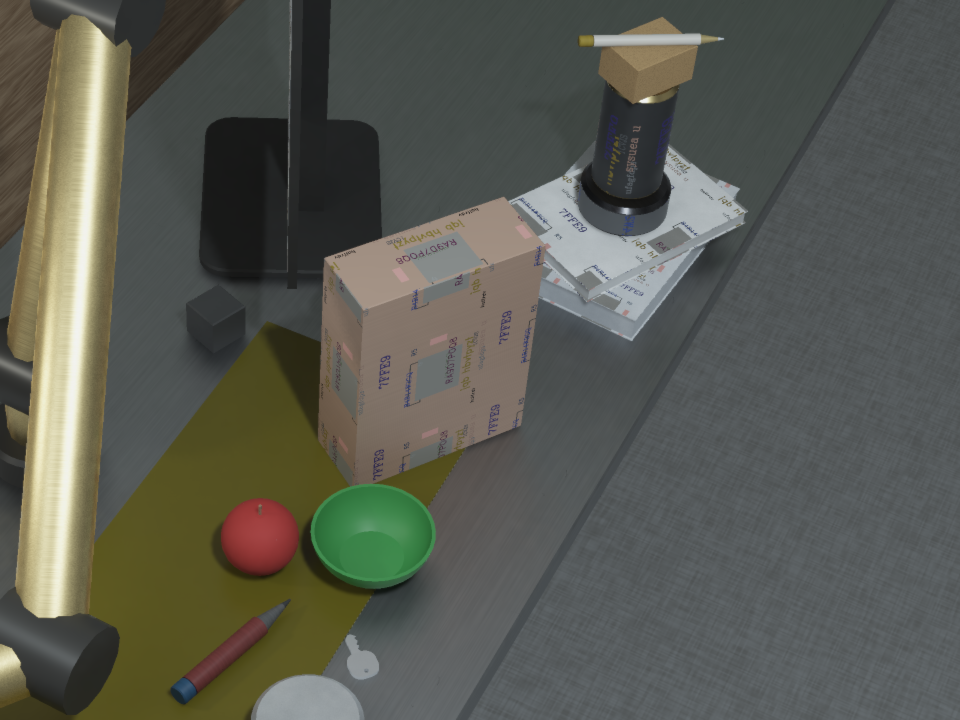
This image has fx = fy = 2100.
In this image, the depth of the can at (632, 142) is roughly six feet.
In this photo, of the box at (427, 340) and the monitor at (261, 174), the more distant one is the monitor.
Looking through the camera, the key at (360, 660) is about five feet away.
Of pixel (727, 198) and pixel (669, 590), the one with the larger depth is pixel (669, 590).
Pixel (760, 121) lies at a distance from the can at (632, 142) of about one foot.
